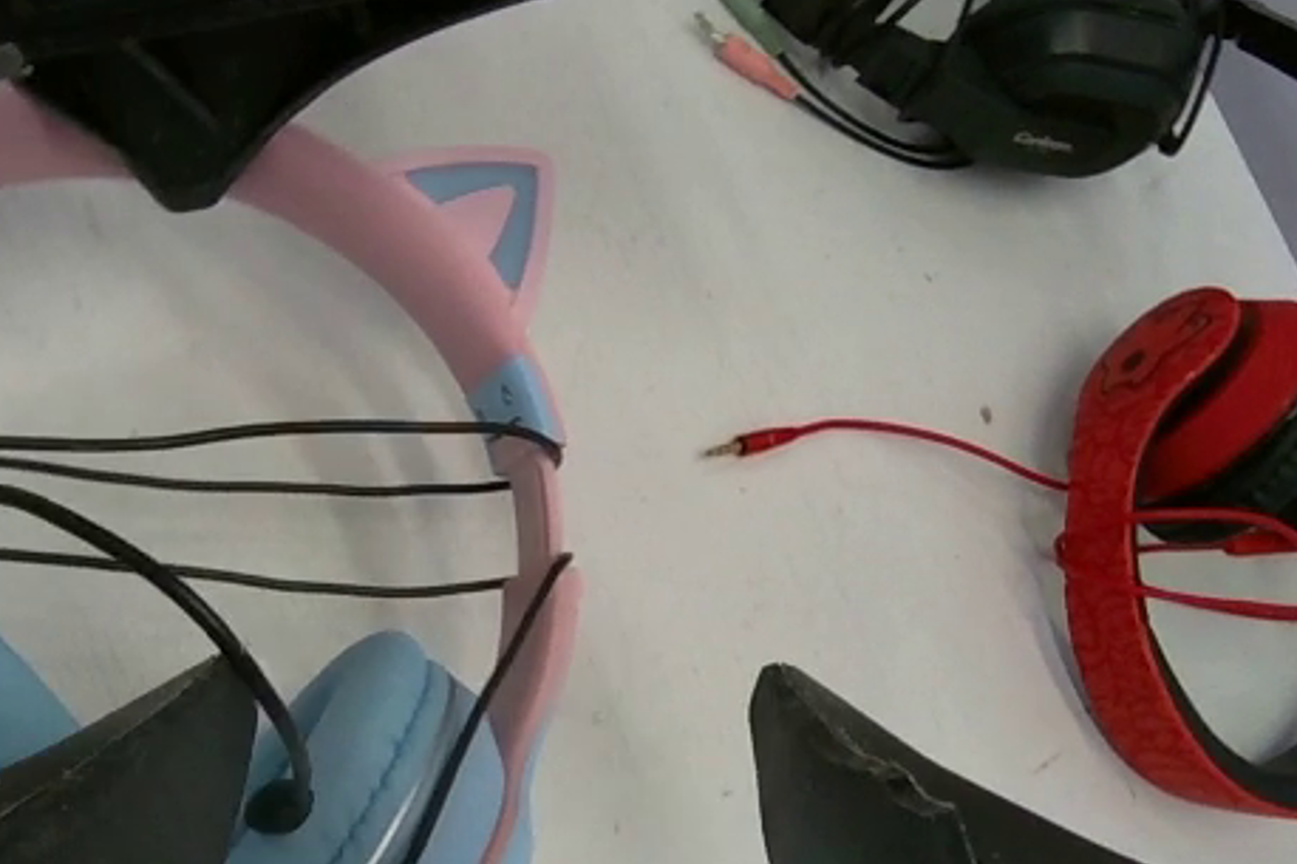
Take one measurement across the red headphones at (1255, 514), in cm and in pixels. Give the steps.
Actual size ≈ 17.1 cm
Endpoints: (1255, 301), (1255, 811)
Size in the image = 811 - 301 = 510 px
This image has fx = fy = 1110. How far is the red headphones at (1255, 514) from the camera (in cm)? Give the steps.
Distance from the camera = focal length × actual size / size in the image = 1110 × 17.1 / 510 = 37.2 cm
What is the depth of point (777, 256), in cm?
38.9
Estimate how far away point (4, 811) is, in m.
0.091
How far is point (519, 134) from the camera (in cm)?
36.0
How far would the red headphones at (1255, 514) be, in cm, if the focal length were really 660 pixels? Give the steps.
Distance from the camera = focal length × actual size / size in the image = 660 × 17.1 / 510 = 22.1 cm
